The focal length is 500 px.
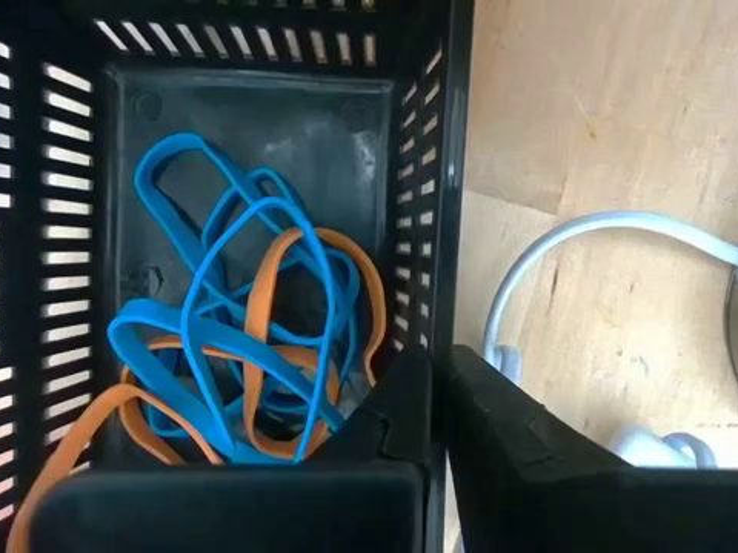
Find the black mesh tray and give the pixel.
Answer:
(279, 92)

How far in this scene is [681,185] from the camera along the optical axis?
0.482ft

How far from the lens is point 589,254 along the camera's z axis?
14.9 cm

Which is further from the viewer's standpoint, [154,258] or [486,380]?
[154,258]

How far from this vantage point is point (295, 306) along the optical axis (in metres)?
0.152

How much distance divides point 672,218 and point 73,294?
17.5 centimetres

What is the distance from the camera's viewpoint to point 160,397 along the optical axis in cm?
13.5

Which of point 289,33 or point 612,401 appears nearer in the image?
point 289,33

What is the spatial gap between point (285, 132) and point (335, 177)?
20 mm

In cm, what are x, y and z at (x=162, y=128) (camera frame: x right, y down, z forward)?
(-6.0, -4.3, 14.9)

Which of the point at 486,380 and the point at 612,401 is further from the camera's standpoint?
the point at 612,401

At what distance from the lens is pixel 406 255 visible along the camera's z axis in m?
0.126

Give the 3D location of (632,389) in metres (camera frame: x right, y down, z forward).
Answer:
(0.083, 0.035, 0.151)

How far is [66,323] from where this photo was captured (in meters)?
0.142

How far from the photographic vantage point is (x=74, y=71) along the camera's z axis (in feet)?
0.453

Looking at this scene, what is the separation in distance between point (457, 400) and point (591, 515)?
44 mm

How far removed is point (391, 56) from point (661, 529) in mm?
126

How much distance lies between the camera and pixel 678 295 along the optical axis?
14.9 centimetres
